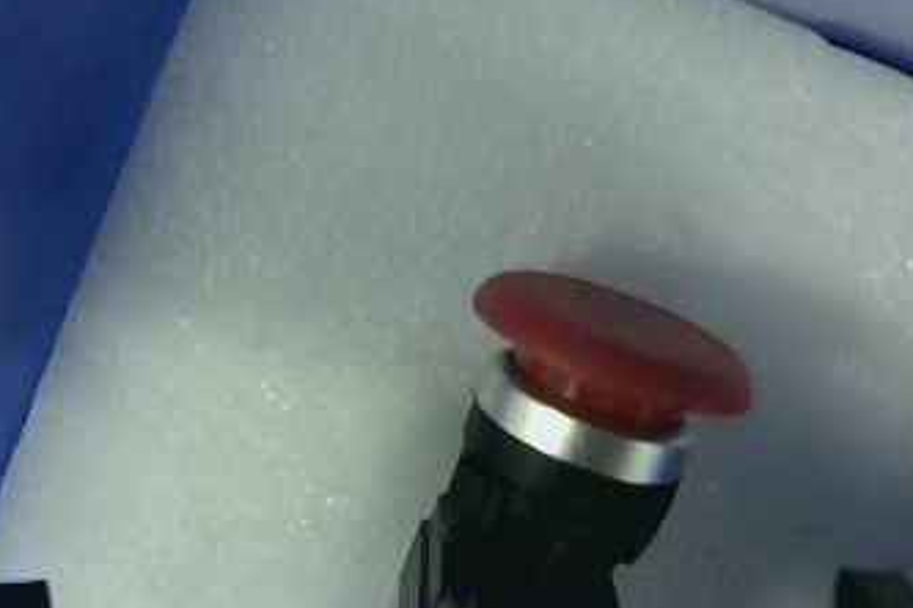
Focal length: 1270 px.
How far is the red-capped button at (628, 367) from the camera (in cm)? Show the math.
Physical size ≈ 3.6 cm
Opposite edges: (473, 307), (743, 411)
Size in pixels = √((743 - 473)² + (411 - 307)²) = 289 px
Distance from the camera = focal length · physical size / size in pixels = 1270 · 3.6 / 289 = 15.8 cm
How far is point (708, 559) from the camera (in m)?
0.198
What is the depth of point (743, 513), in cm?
19.6
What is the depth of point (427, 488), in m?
0.200
